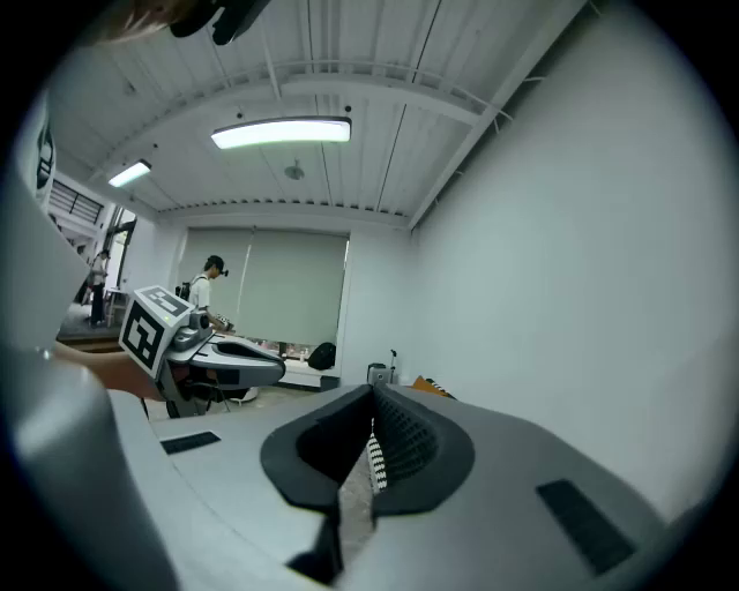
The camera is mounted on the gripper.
If I'm looking through this camera, how far away is the spot at 423,184? Give it in m. Tell me briefly. -> 2.18m or so.
Estimate the distance that separates the spot at 239,206 and the spot at 318,278. Give it in m. Tell me briefly. -> I get 2.26m.
How far is the spot at 239,321 to the spot at 404,315? Give it in m. Tell me briefly. -> Somewhere around 3.16m.
Could you work out the distance between the spot at 423,184 and the spot at 345,136? Give it in m. Tell me briefly. -> About 1.37m apart.
the spot at 292,321 vs the spot at 345,136, which is further away
Tell me briefly. -> I think the spot at 292,321.
